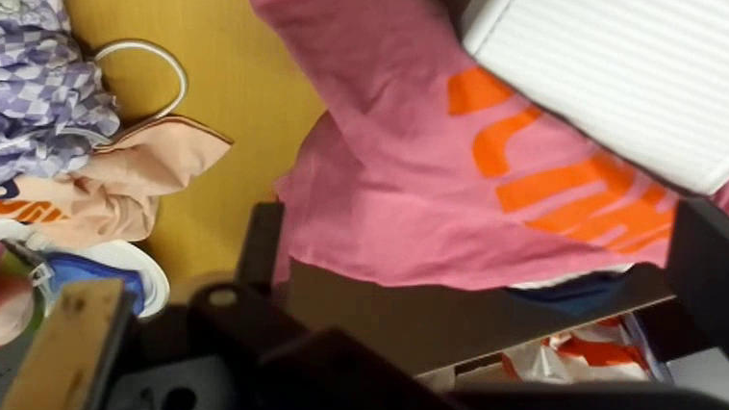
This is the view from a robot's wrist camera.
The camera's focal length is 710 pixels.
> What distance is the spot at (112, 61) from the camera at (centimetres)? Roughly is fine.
63 cm
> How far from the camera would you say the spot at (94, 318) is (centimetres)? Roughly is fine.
11 cm
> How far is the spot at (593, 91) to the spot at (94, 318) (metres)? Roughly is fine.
0.28 m
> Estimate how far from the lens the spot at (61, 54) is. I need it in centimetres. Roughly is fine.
56 cm
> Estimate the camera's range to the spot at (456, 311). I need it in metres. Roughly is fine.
0.57 m
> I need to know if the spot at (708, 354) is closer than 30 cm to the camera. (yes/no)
no
